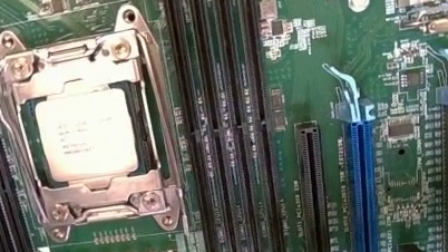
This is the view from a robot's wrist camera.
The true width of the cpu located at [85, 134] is 0.04 metres.
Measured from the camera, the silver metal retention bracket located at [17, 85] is 0.19 metres away.
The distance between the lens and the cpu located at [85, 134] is 0.20 metres.
